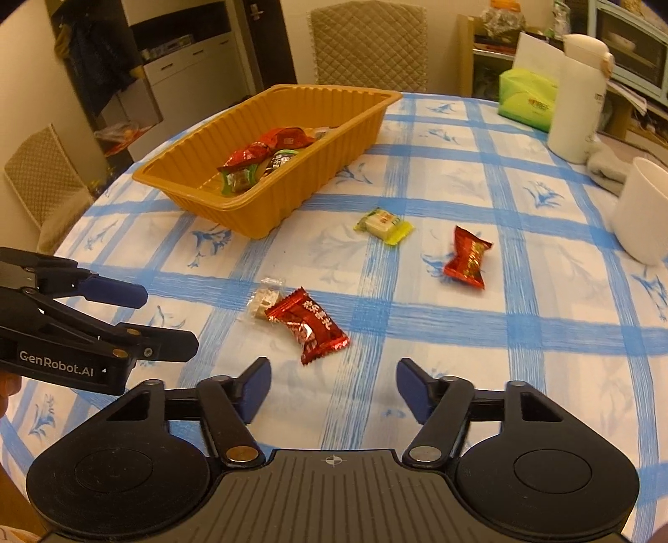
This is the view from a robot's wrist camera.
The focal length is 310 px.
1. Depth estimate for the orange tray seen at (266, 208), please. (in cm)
That's 24.5 cm.
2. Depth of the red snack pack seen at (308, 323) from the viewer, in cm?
The camera is 20.1 cm from the red snack pack seen at (308, 323).
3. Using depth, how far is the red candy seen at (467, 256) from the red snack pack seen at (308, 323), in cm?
Estimated: 12.4 cm.
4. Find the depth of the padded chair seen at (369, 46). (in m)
It's 0.868 m away.
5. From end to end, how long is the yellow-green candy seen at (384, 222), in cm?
Around 4.0 cm, longest side.
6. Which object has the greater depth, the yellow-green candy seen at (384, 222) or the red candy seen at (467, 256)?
It's the yellow-green candy.
